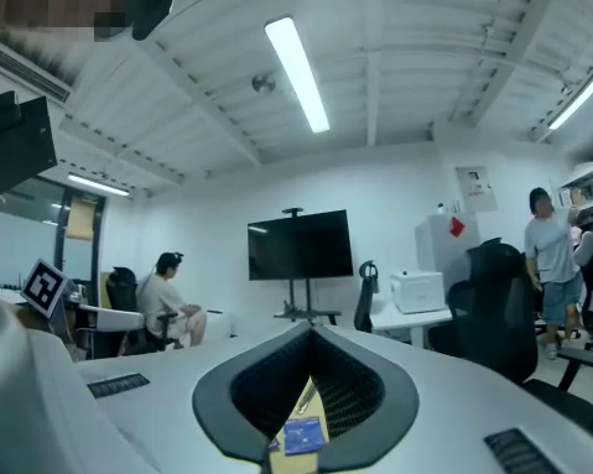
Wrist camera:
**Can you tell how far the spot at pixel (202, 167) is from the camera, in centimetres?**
404.4 cm.

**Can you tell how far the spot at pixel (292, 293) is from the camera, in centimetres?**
282.4 cm.

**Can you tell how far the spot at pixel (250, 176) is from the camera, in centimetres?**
384.6 cm.

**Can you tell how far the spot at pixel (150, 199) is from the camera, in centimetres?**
477.1 cm.

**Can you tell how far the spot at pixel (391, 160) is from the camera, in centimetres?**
308.0 cm.

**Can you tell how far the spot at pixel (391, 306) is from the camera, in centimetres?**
170.5 cm.

